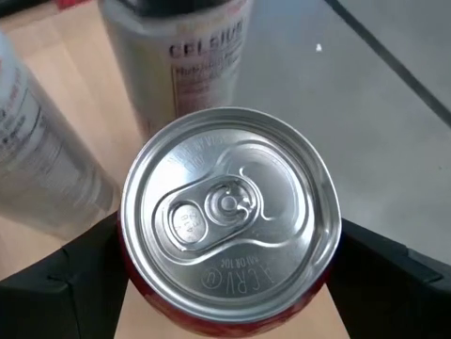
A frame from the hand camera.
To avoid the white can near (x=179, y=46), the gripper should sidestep right.
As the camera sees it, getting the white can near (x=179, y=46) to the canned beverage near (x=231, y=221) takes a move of 1.5 centimeters to the right, 5.5 centimeters down and 1.9 centimeters back.
